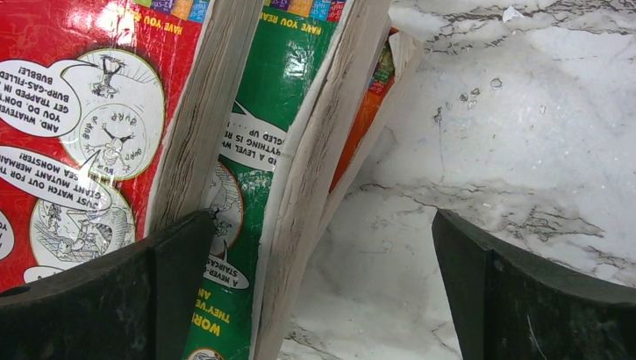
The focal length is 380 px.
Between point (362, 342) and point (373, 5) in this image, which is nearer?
point (373, 5)

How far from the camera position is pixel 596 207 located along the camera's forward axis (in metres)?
0.199

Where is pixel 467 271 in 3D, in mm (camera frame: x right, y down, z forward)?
(44, 27, 109)

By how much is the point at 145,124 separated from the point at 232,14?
1.86 inches

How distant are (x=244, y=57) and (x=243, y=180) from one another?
0.141ft

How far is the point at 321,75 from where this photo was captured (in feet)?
0.421

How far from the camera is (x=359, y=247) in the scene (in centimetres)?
23.8

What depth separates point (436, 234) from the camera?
0.142 metres

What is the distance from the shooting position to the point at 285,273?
0.148 metres

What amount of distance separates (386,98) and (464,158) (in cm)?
6.9

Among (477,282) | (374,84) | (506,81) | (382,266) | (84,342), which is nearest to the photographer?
(84,342)

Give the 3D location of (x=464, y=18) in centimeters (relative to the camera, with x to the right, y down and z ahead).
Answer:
(8.2, -9.0, 20.6)

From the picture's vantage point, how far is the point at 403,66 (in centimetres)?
17.3

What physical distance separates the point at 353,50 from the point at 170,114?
65mm

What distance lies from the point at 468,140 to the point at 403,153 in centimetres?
3.7

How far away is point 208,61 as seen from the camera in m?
0.124

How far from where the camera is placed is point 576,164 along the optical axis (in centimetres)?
19.9

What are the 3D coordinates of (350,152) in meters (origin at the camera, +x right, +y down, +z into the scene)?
(0.016, -0.013, 0.184)

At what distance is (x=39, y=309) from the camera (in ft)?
0.213

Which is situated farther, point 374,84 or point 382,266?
point 382,266

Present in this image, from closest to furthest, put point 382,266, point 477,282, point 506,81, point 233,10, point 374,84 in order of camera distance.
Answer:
1. point 477,282
2. point 233,10
3. point 374,84
4. point 506,81
5. point 382,266

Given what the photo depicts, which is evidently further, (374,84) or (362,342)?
(362,342)

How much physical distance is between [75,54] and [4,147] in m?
0.045
